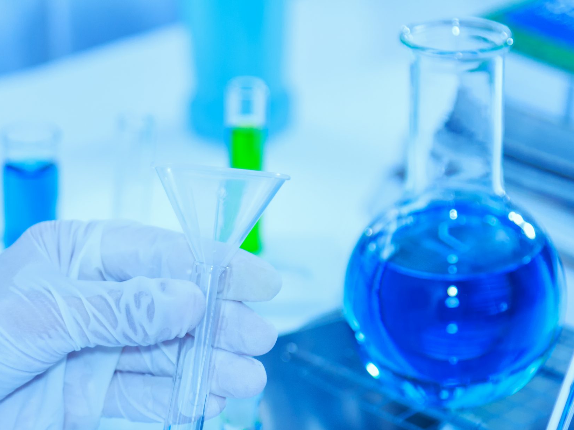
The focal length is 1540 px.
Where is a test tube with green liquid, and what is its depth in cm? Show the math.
Position in the image: (247, 134)
Endpoints: (244, 77), (255, 254)
Size in the image = sqrt((255 - 244)**2 + (254 - 77)**2) = 177 px
Actual size ~ 8.2 cm
Distance from the camera = focal length * actual size / size in the image = 1540 * 8.2 / 177 = 71.3 cm
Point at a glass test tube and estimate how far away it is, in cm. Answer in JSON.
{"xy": [183, 427], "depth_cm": 56.0}
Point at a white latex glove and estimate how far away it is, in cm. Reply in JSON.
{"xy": [55, 343], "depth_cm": 58.7}
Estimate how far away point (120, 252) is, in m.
0.609
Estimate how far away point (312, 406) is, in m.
0.752
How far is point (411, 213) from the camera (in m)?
0.631
